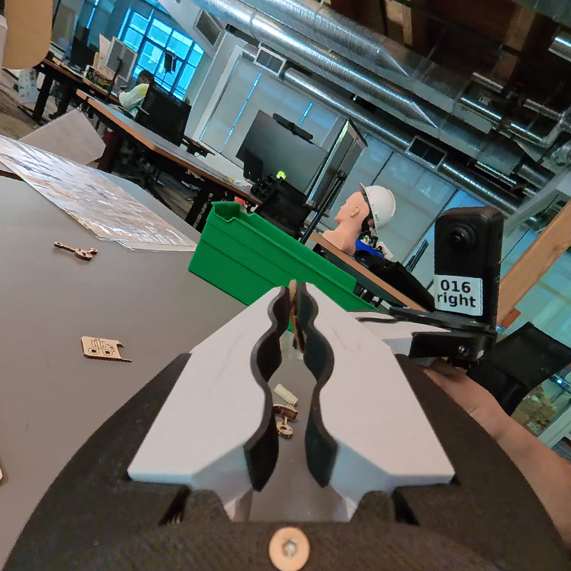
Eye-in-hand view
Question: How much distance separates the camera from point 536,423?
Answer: The depth is 347.7 cm.

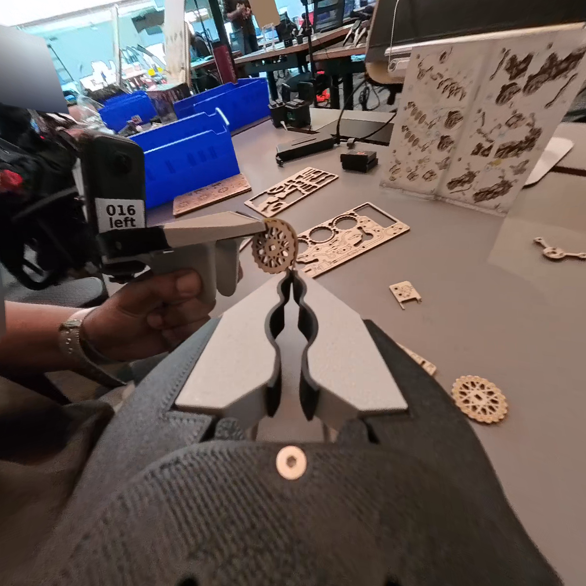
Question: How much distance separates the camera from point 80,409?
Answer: The depth is 27.1 cm.

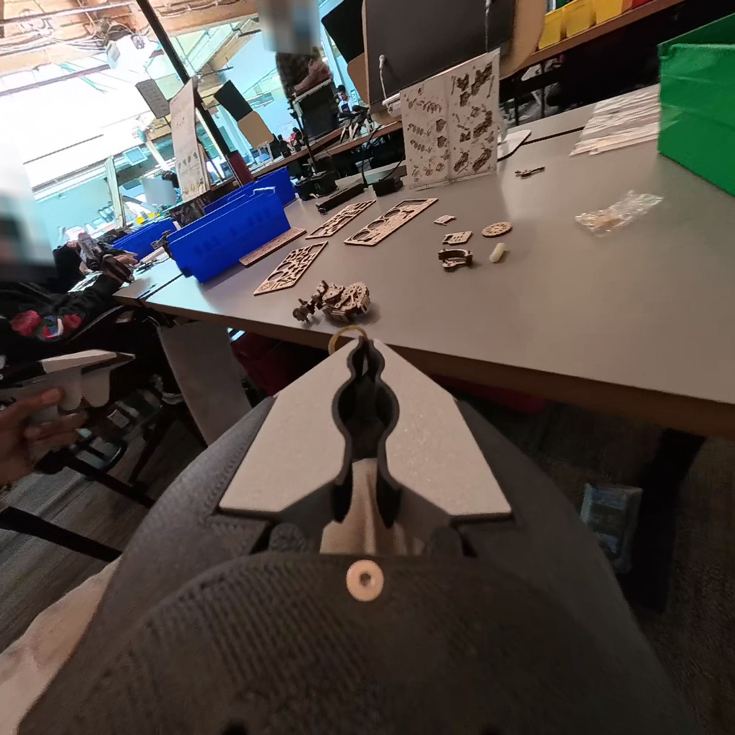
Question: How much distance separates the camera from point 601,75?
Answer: The depth is 168.8 cm.

